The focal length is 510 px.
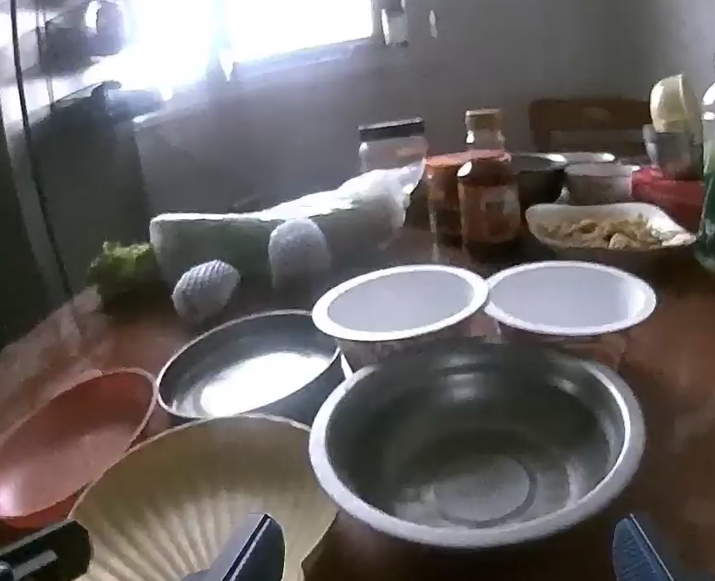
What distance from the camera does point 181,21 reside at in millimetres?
1458

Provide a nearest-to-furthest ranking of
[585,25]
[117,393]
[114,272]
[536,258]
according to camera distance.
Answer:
1. [117,393]
2. [536,258]
3. [114,272]
4. [585,25]

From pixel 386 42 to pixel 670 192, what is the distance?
3.850 ft

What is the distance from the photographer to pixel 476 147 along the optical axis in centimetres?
49.5

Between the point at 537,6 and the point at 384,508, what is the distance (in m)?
1.60

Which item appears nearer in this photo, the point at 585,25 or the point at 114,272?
the point at 114,272

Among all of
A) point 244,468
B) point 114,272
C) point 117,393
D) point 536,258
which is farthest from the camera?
point 114,272

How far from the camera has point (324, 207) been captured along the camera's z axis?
54.9cm

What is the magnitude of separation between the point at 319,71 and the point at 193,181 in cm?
49.6

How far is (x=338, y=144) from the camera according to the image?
1.51m

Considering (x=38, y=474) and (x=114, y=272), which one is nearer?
(x=38, y=474)

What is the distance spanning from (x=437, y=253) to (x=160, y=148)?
1242 millimetres

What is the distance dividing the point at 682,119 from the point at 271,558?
563 mm

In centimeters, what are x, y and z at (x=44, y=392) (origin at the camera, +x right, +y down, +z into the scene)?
(-31.0, 8.1, 43.0)

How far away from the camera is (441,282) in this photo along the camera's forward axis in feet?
1.17

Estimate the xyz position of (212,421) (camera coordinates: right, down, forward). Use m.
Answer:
(-0.084, 0.070, 0.276)

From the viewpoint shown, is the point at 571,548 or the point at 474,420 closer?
the point at 571,548

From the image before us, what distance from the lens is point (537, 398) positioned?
251mm

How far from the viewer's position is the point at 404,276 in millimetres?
369

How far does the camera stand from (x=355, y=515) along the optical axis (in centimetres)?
17.4

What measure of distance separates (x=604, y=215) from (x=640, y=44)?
1.15 m

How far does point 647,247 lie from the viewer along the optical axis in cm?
42.0

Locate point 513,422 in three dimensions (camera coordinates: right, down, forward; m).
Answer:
(0.082, 0.069, 0.255)
